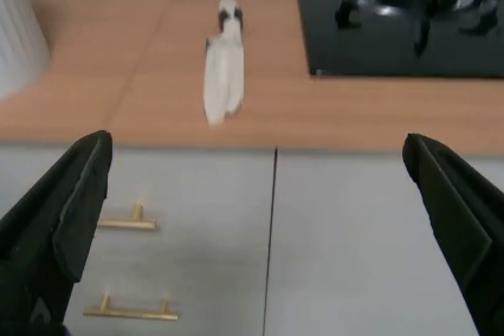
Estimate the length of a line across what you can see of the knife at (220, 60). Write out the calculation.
True size ≈ 4.0 cm
Edge pixels: (205, 60), (244, 60)
Size in pixels = 244 − 205 = 39 px
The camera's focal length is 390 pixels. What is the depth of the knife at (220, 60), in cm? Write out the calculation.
Depth = focal length × true size / size in pixels = 390 × 4.0 / 39 = 40.0 cm
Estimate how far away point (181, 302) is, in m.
0.57
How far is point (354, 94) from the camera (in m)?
0.35
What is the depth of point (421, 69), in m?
0.38
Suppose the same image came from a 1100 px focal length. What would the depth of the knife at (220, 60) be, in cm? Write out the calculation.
Depth = focal length × true size / size in pixels = 1100 × 4.0 / 39 = 112.8 cm
